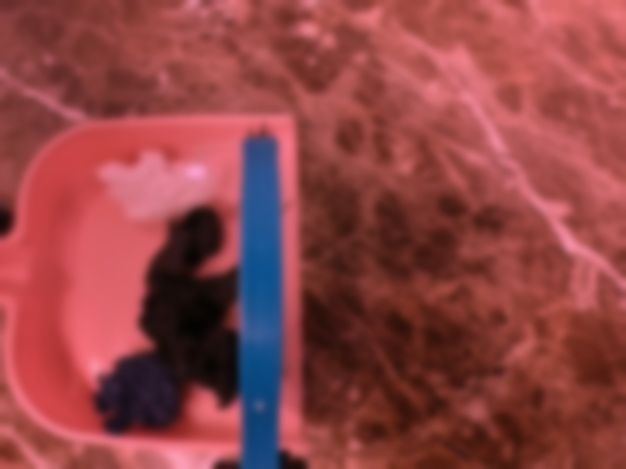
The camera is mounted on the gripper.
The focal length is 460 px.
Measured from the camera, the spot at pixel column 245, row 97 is 22.3 cm away.
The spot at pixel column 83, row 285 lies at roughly 19.7 cm from the camera.
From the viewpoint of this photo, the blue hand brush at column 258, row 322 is 7.8 cm away.
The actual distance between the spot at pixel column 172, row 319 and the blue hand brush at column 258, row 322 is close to 11.4 cm.
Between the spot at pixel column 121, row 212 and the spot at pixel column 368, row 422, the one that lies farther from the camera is the spot at pixel column 121, row 212.
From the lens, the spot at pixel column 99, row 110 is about 23.3 cm away.
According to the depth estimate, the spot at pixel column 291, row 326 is 18.8 cm from the camera.
